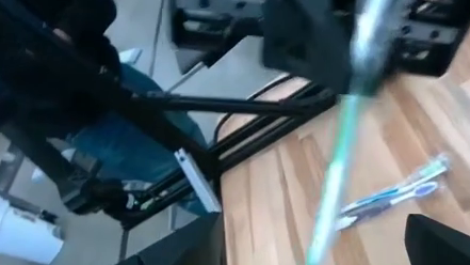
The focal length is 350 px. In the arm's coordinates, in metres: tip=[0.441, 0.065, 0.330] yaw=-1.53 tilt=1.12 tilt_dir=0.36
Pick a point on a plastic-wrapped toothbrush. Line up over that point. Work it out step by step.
Plastic-wrapped toothbrush: at (386, 4)
Going straight down, the gripper lands: below the image
Offset right in the image: about 0.041 m
Offset up in the image: about 0.082 m
Image right, in the arm's axes = (cos(yaw), sin(yaw)) = (cos(-1.53), sin(-1.53)) = (0.041, -0.999)
Image up, in the arm's axes = (-sin(yaw), cos(yaw)) = (0.999, 0.041)
Move = offset right * image right + offset up * image up = 0.041 * (0.041, -0.999) + 0.082 * (0.999, 0.041) = (0.084, -0.038) m
Target = tip + move = (0.441, 0.065) + (0.084, -0.038) = (0.525, 0.027) m
Distance to move = sqrt(0.084^2 + (-0.038)^2) = 0.092 m
Lined up to begin with (within 0.02 m)? 0.092 >= 0.02, so no
